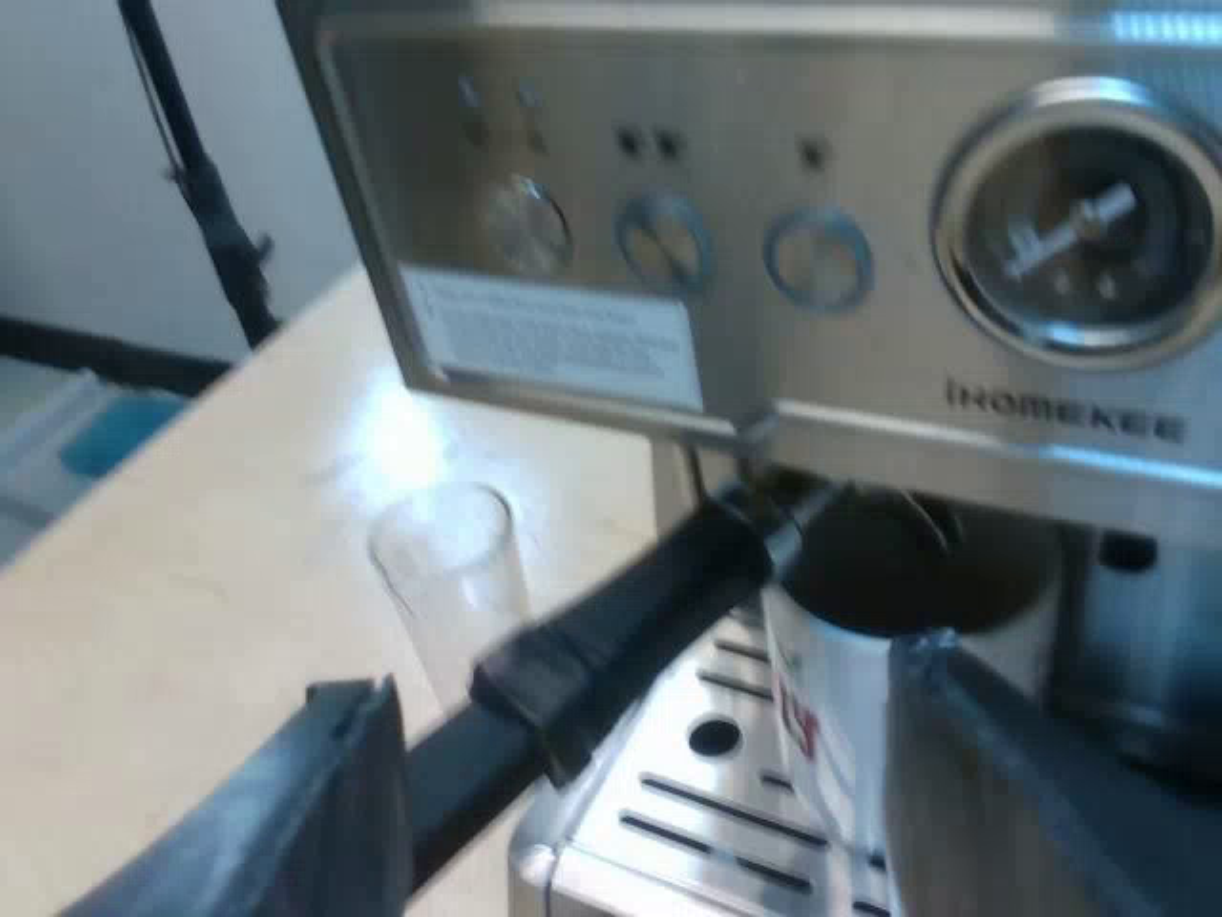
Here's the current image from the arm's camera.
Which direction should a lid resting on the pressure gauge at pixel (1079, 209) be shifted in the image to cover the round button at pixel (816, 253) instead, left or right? left
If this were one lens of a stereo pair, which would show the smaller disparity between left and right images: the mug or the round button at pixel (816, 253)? the mug
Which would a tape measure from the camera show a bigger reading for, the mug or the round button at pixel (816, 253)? the mug
